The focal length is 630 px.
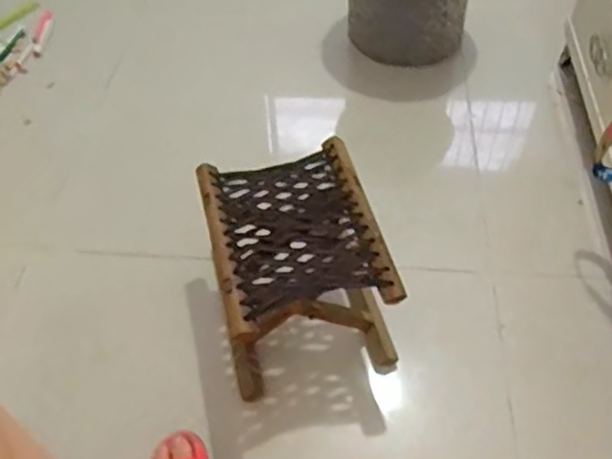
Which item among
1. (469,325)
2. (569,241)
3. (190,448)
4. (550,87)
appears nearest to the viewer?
(190,448)

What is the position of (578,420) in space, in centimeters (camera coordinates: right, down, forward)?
(39.9, 28.0, 93.0)

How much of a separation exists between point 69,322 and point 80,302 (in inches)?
1.40

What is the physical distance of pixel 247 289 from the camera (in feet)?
2.742

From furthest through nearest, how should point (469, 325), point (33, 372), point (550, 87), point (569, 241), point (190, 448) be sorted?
point (550, 87) > point (569, 241) > point (469, 325) > point (33, 372) > point (190, 448)

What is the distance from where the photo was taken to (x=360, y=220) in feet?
2.930

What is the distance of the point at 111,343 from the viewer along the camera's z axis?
97.8 cm

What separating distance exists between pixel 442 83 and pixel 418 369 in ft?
2.492

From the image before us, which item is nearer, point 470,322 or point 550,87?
point 470,322

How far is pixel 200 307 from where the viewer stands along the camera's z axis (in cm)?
104.1

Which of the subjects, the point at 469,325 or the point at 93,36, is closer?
the point at 469,325

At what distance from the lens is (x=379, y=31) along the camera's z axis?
1429mm

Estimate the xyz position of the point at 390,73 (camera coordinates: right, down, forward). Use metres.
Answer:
(0.198, -0.367, 1.489)

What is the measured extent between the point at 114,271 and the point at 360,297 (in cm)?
40.2

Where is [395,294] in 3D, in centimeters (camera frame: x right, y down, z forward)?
(11.6, 8.4, 82.0)

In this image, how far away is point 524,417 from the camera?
93.5cm

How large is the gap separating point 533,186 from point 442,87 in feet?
1.205

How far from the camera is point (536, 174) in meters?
1.258

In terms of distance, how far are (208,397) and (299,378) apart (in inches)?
5.49

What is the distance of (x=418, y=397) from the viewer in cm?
94.5

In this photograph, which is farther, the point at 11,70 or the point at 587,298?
the point at 11,70

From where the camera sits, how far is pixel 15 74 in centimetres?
148.8

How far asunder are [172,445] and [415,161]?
3.091 ft
